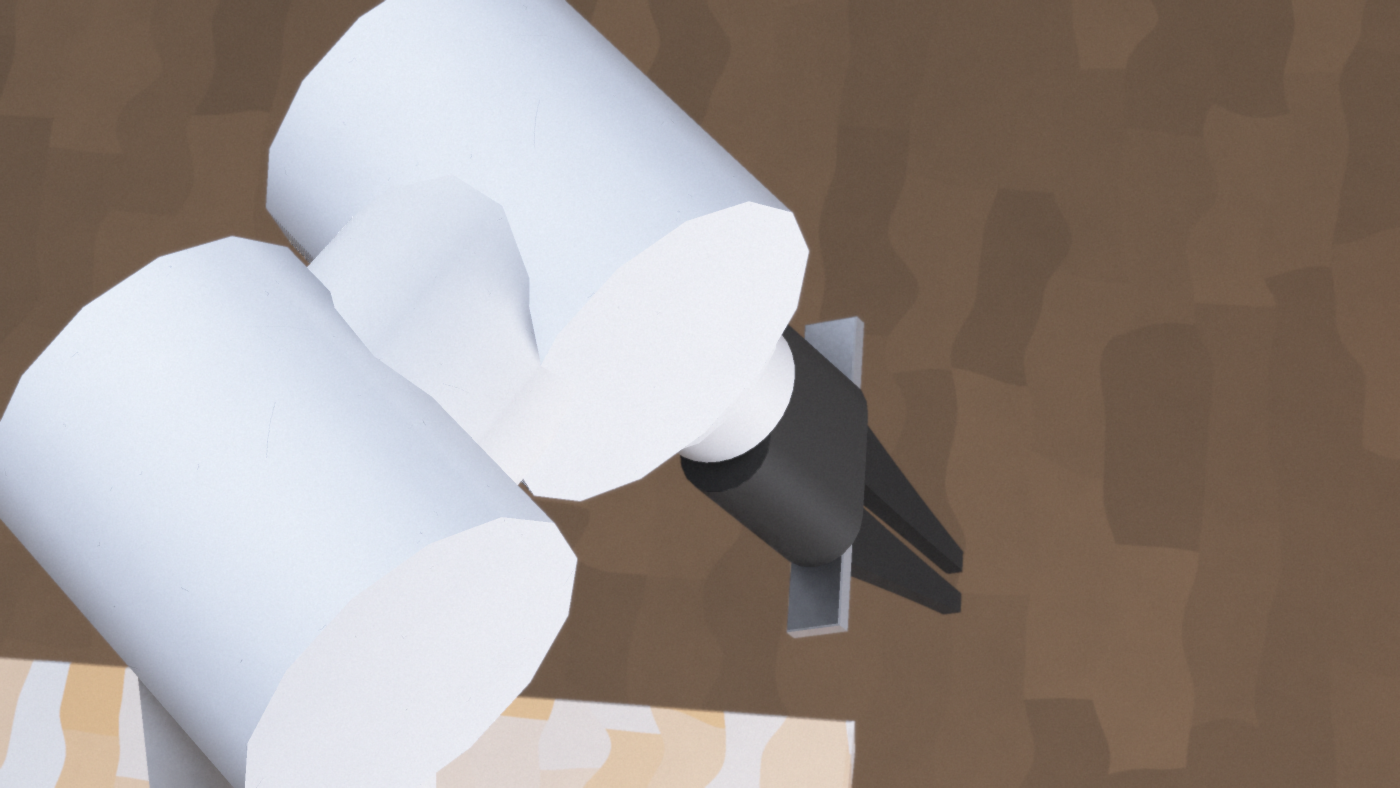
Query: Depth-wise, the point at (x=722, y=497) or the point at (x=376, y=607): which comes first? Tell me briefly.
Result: That's the point at (x=376, y=607).
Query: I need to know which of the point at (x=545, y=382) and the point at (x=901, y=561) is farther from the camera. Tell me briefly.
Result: The point at (x=901, y=561) lies farther out.
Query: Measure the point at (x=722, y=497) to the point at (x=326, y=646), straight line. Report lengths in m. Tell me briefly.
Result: Roughly 0.247 m.
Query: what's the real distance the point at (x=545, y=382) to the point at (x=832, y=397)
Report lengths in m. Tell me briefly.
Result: Just about 0.190 m.
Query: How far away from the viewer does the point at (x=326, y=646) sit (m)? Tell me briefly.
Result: Estimated at 0.891 m.
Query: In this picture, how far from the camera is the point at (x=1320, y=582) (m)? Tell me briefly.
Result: 2.507 m, roughly.
